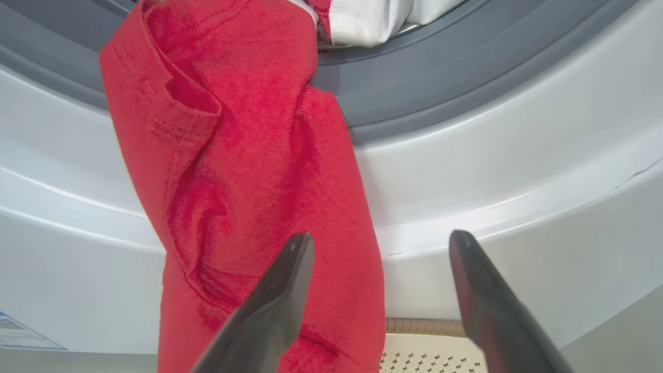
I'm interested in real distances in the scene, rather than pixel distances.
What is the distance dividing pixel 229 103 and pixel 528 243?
18.6cm

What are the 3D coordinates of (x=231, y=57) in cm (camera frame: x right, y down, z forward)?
(-4.5, -5.9, 17.2)

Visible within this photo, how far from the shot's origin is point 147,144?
0.165 meters

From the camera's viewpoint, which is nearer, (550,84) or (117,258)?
(550,84)

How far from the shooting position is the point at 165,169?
0.167m

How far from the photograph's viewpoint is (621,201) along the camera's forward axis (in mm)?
180

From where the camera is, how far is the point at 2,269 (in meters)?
0.265

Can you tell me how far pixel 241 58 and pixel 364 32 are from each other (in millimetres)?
70

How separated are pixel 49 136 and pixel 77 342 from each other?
28.8 centimetres

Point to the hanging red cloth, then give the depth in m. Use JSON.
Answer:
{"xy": [243, 207], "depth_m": 0.174}

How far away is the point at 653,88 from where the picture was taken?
141 millimetres

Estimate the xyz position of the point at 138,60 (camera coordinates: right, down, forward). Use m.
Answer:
(-0.079, -0.051, 0.158)

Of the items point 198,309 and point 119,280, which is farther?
point 119,280

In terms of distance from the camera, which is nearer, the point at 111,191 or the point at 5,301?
the point at 111,191

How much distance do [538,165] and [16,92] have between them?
0.257m

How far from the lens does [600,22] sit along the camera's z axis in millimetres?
133

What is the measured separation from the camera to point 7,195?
0.694ft

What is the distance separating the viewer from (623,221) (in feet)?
0.623
